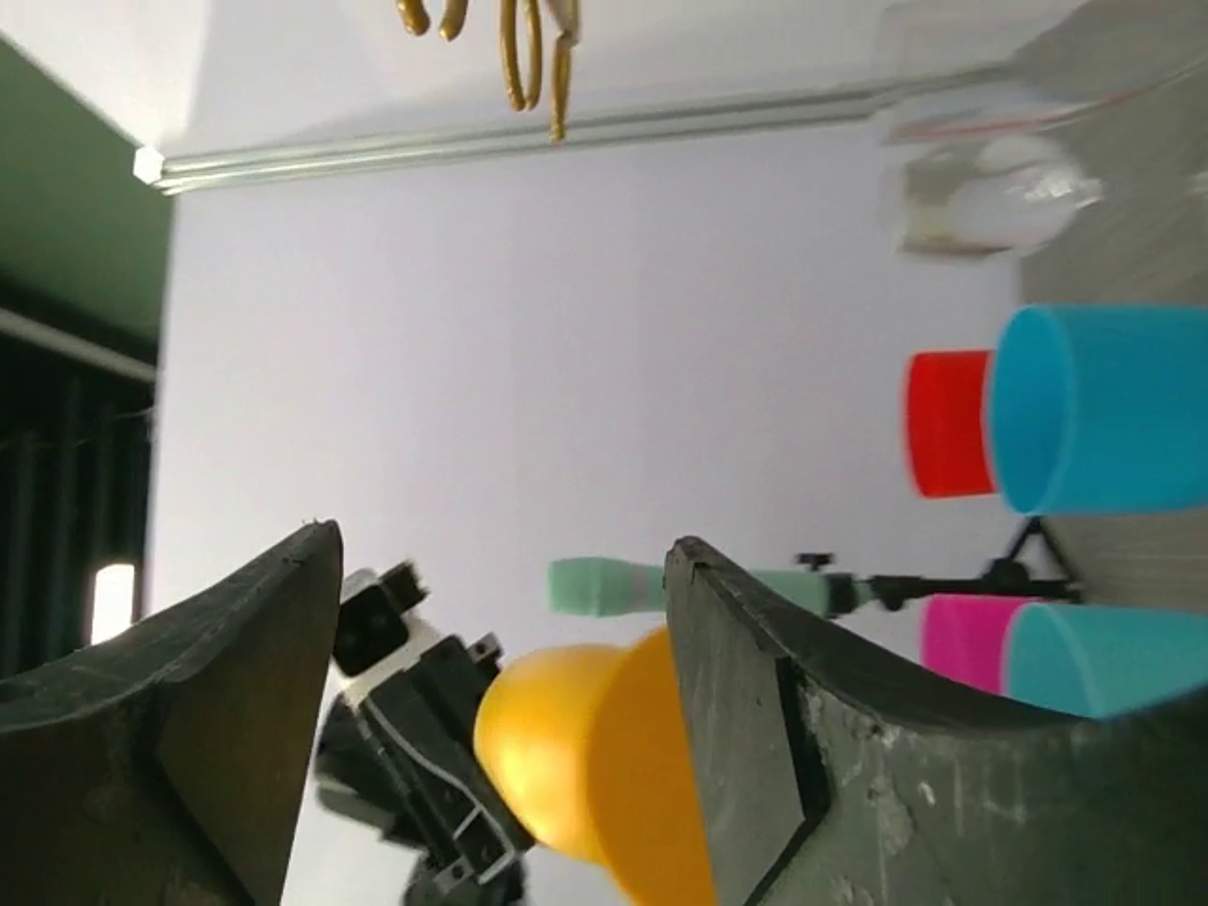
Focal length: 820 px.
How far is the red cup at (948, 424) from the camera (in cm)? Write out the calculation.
Real span ≈ 7.8 cm
Endpoints: (945, 351), (951, 496)
Apparent span = sqrt((951 - 945)^2 + (496 - 351)^2) = 145 px
Distance from the camera = focal length * real span / apparent span = 820 * 7.8 / 145 = 44.1 cm
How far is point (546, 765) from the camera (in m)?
0.200
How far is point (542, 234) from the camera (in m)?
0.913
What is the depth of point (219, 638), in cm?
9.0
